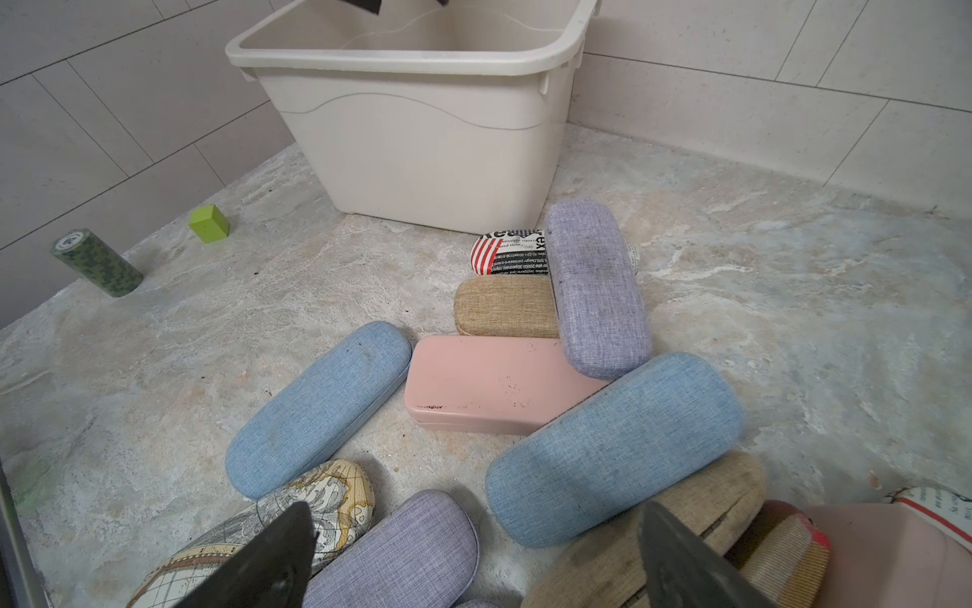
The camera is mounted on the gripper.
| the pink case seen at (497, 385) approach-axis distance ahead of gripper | 6.0in |
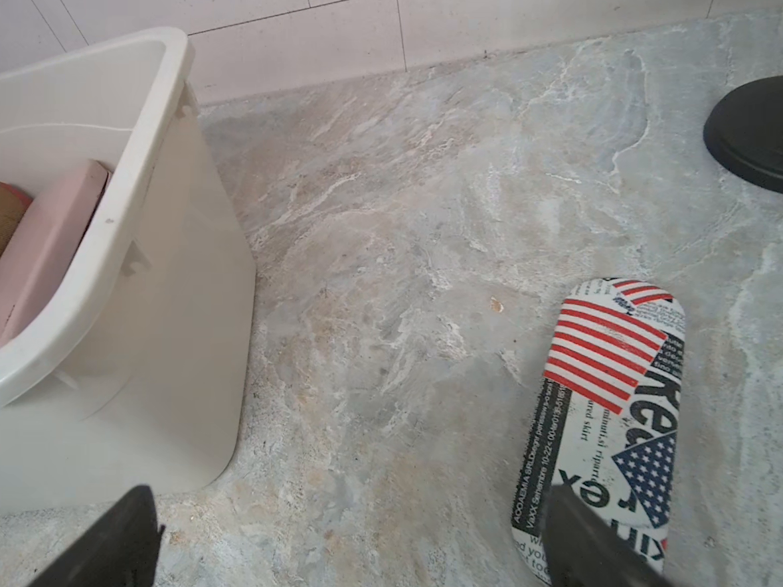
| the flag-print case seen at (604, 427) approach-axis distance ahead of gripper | 3.6in |
